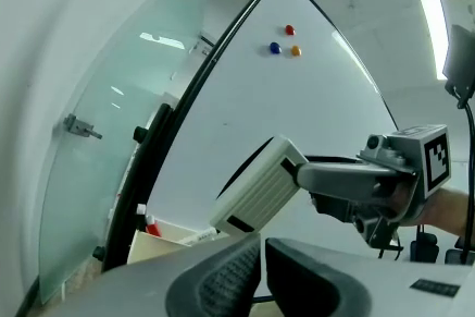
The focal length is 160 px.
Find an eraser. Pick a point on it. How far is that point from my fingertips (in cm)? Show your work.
Where the fingertips would meet: at (272, 228), depth ≈ 11.0 cm
Eraser: at (260, 183), depth ≈ 14.9 cm
Ahead = object depth − fingertip depth = 14.9 − 11.0 = 3.9 cm
Right of the fingertips ≈ -0.9 cm
Down from the fingertips ≈ -2.6 cm
Distance = √(ahead² + right² + down²) = √(3.9² + (-0.9)² + (-2.6)²) = 4.8 cm
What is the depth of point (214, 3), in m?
1.595
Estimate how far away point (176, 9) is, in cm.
85.8
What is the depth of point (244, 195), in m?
0.146
